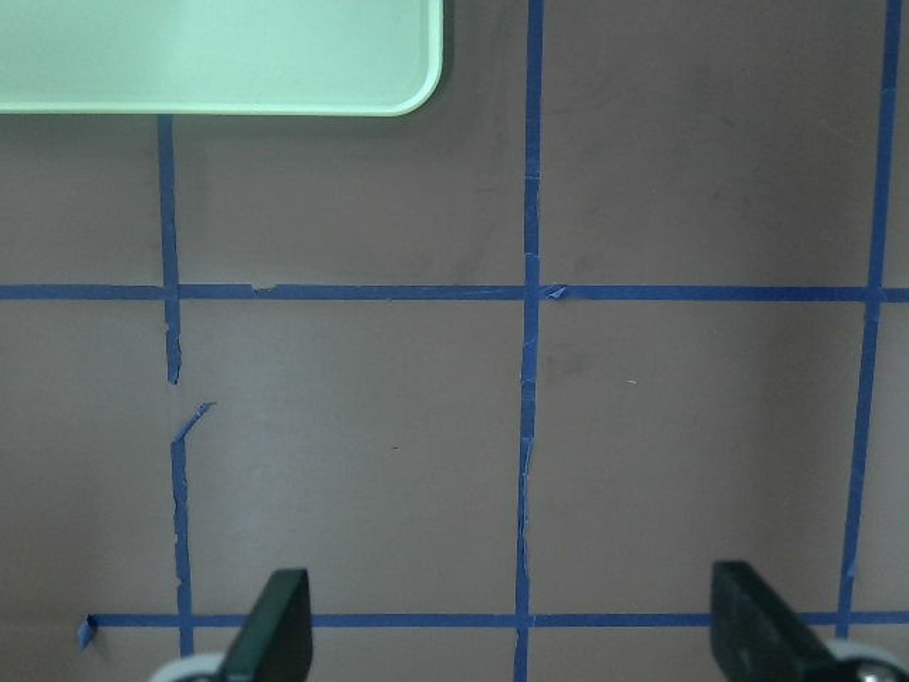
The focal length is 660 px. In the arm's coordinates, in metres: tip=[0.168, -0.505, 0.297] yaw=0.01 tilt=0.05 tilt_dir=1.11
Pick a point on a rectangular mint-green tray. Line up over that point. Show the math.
Rectangular mint-green tray: at (323, 57)
Spot straight below the gripper: (469, 401)
Offset right in the image ≈ -0.090 m
Offset up in the image ≈ 0.226 m
Image right, in the arm's axes = (cos(yaw), sin(yaw)) = (cos(0.01), sin(0.01)) = (1.000, 0.010)
Image up, in the arm's axes = (-sin(yaw), cos(yaw)) = (-0.010, 1.000)
Move = offset right * image right + offset up * image up = -0.090 * (1.000, 0.010) + 0.226 * (-0.010, 1.000) = (-0.092, 0.225) m
Goal = tip + move = (0.168, -0.505) + (-0.092, 0.225) = (0.076, -0.280) m
Length of the move = sqrt((-0.092)^2 + 0.225^2) = 0.243 m
Lined up already (within 0.02 m)? 0.243 >= 0.02, so no
